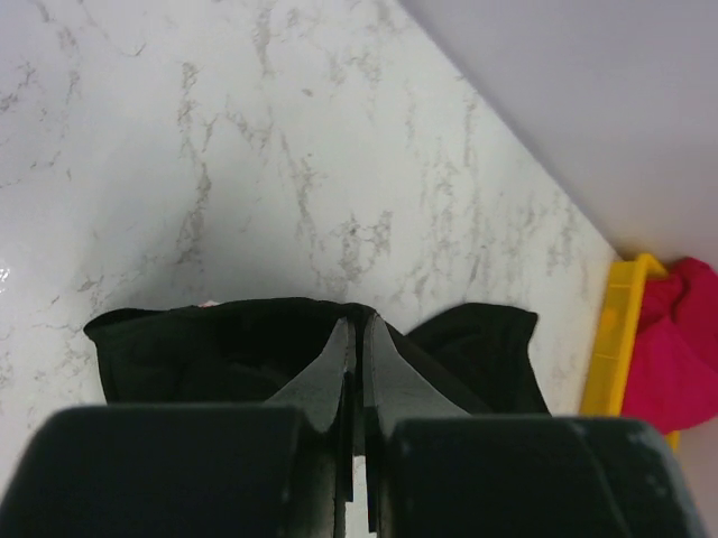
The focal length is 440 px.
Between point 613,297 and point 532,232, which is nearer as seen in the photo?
point 532,232

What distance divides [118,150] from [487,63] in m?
0.427

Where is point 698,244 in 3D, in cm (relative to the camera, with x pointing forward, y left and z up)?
(69.0, -52.9, 4.1)

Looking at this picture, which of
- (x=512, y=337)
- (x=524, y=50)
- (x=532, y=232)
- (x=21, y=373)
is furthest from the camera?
(x=532, y=232)

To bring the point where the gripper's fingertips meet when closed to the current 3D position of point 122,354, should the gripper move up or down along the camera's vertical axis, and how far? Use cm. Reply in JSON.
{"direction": "down", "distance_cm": 4.8}

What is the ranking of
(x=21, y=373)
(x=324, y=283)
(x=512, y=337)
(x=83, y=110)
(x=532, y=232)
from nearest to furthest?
(x=21, y=373) → (x=83, y=110) → (x=324, y=283) → (x=512, y=337) → (x=532, y=232)

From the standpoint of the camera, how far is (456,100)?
1.812 ft

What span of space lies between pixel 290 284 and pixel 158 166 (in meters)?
0.152

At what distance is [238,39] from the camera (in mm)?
393

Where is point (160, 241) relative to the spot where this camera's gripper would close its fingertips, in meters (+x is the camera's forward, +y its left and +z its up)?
(0.208, 0.165, 0.043)

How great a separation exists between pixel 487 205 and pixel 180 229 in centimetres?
38.9

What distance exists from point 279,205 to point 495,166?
322 millimetres

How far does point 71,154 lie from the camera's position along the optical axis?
0.322 meters

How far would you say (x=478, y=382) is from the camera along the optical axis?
0.557 metres

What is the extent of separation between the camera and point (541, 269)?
0.653 meters

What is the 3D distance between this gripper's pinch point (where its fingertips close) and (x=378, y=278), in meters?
0.333

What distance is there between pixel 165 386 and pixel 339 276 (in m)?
0.189

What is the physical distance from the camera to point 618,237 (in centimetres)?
75.5

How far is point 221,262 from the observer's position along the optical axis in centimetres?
38.5

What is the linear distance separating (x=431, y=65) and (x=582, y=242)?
39.3 centimetres

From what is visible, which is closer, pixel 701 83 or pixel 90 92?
pixel 90 92

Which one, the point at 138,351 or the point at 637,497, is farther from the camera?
the point at 138,351

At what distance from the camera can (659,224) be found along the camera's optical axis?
26.82 inches

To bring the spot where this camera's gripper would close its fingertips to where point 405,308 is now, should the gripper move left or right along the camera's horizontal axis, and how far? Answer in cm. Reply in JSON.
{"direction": "right", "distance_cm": 4.8}

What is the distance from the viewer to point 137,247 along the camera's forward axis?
1.138 ft

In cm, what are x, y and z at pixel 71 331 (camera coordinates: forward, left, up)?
(32.2, 21.7, -4.5)

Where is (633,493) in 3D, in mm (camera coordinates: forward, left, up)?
(30, -18, -15)
